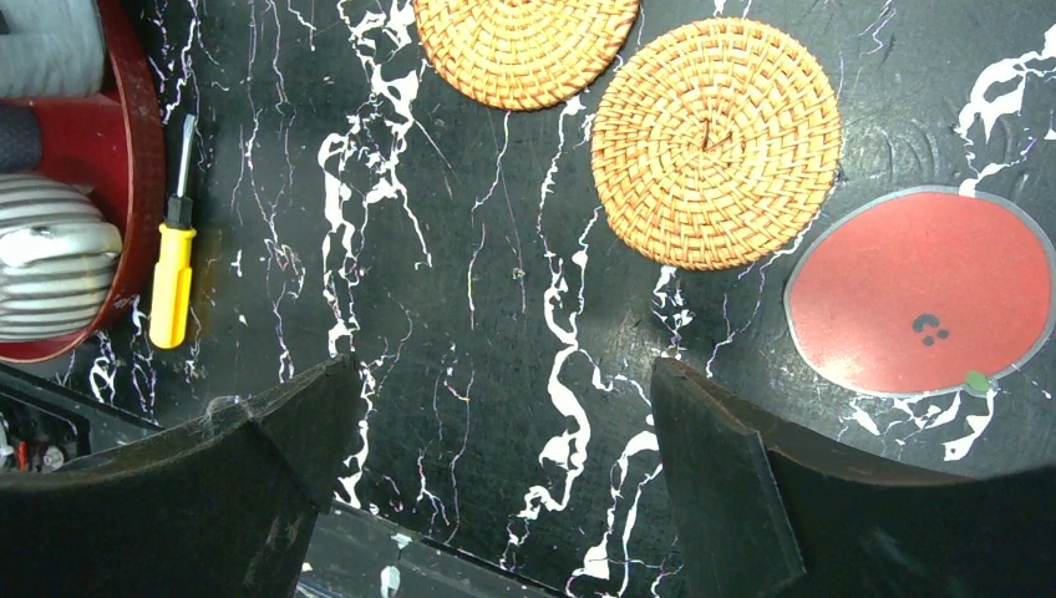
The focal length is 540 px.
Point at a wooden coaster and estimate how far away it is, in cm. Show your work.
Pixel: (716, 123)
Opposite edges: (592, 143), (839, 143)
Size in the image = 839 − 592 = 247 px
True size ≈ 9.7 cm
Depth = focal length × true size / size in the image = 540 × 9.7 / 247 = 21.2 cm
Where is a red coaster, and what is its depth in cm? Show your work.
Pixel: (918, 293)
Opposite edges: (916, 188), (923, 393)
Size in the image = √((923 − 916)² + (393 − 188)²) = 205 px
True size ≈ 7.9 cm
Depth = focal length × true size / size in the image = 540 × 7.9 / 205 = 20.8 cm
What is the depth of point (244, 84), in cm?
30.3
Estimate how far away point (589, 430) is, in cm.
26.4
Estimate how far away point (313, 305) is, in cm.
31.2
